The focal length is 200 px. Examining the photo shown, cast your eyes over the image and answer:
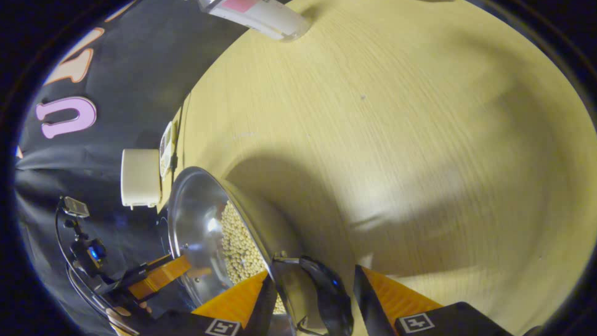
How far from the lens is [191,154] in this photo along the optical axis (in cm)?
39.3

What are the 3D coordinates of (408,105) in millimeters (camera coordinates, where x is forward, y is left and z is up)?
(134, -87, 61)

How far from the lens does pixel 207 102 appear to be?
0.372 m

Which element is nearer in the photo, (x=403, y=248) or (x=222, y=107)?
(x=403, y=248)

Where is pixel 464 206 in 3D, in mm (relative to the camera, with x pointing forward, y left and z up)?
(100, -117, -26)

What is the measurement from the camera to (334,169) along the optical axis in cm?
17.2

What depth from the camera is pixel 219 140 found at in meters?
0.311

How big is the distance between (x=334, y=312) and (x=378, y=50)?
255mm

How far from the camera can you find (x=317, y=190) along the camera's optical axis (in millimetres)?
181

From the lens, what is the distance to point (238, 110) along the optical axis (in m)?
0.282

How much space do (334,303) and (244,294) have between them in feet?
0.191

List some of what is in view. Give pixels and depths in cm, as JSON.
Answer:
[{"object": "pot", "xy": [196, 229], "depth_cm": 27.5}, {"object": "wooden table", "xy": [409, 150], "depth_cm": 13.2}]

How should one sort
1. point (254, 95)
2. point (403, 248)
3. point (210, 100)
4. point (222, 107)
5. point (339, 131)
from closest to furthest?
1. point (403, 248)
2. point (339, 131)
3. point (254, 95)
4. point (222, 107)
5. point (210, 100)

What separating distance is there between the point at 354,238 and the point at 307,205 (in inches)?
2.31

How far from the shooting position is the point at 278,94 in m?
0.230

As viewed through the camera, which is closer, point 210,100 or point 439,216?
point 439,216

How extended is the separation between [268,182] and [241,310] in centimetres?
16.4

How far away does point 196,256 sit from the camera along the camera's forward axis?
0.890 ft
